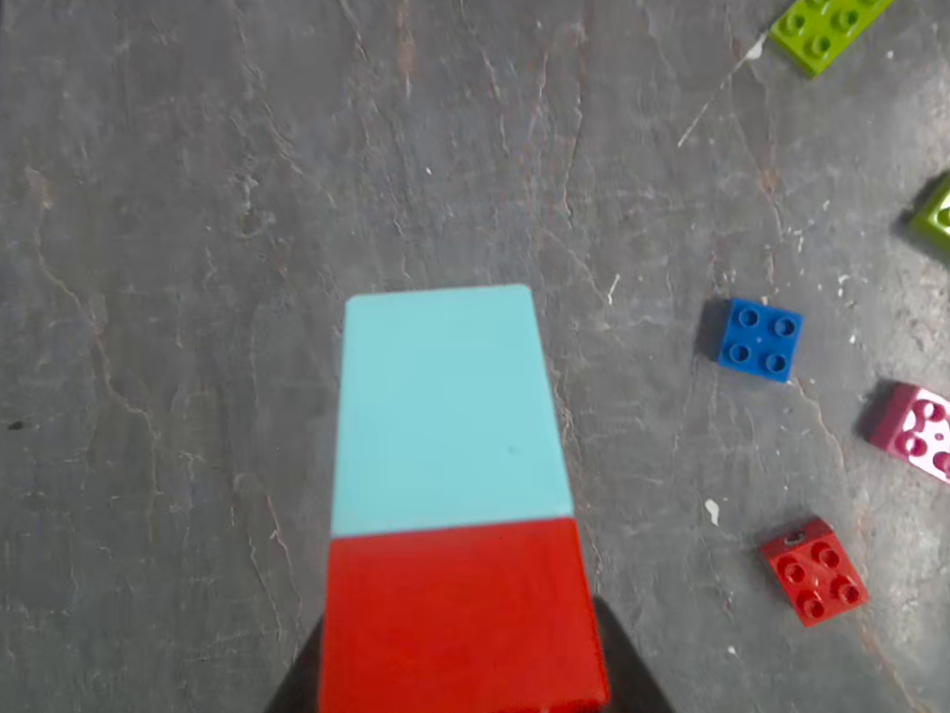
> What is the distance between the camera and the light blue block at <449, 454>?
around 8.0 cm
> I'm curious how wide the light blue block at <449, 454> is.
around 3.1 cm
